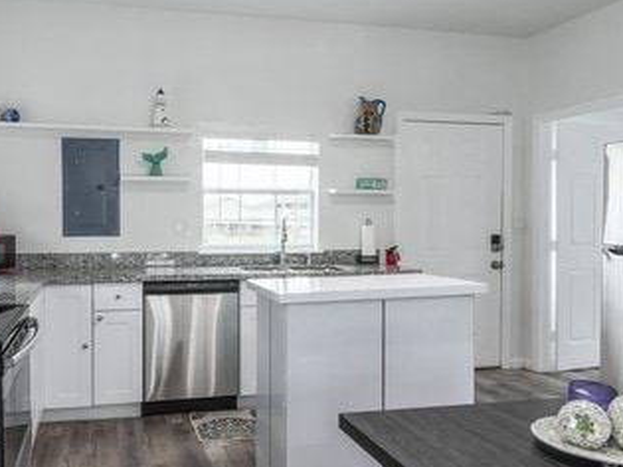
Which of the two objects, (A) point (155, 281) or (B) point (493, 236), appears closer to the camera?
(A) point (155, 281)

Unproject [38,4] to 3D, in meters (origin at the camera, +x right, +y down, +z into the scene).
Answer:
(-1.90, -1.59, 4.16)

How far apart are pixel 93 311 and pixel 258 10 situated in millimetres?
2444

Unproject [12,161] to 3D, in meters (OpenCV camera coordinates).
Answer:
(-2.06, -0.50, 4.11)

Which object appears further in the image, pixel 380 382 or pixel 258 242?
pixel 258 242

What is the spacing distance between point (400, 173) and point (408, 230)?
46 centimetres

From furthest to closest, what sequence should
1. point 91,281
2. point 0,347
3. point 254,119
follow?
point 254,119, point 91,281, point 0,347

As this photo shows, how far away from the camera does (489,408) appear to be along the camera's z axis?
165 centimetres

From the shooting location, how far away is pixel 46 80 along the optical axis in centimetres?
418

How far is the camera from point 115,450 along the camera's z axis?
3336 millimetres

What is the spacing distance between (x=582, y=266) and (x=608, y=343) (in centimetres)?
185

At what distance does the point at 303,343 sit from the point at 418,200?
300 cm

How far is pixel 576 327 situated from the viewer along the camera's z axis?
17.5 feet

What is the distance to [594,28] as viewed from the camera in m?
4.74

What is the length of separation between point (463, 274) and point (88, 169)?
3.08m

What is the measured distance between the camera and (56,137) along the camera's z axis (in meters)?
4.21

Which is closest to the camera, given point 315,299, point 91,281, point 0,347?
point 0,347

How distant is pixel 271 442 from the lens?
99.8 inches

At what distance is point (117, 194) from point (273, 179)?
3.92 feet

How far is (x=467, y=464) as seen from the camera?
1249mm

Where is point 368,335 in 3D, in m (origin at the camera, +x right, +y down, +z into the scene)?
(0.22, 0.40, 2.44)

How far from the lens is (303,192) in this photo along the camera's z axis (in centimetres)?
489

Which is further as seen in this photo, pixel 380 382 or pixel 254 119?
pixel 254 119
